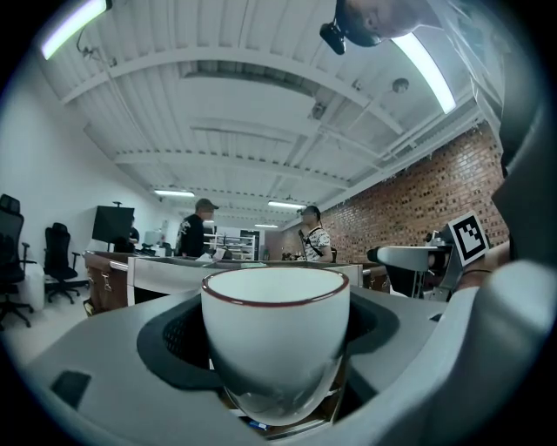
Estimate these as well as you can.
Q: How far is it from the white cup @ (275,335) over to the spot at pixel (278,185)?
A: 358 cm
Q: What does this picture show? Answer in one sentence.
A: A fisheye view from a gripper shows a white cup with a reddish-brown rim up close, with people, office chairs and a brick wall in the large room behind it.
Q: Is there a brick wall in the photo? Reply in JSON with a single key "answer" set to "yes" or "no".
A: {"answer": "yes"}
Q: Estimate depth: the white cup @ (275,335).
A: 7 cm
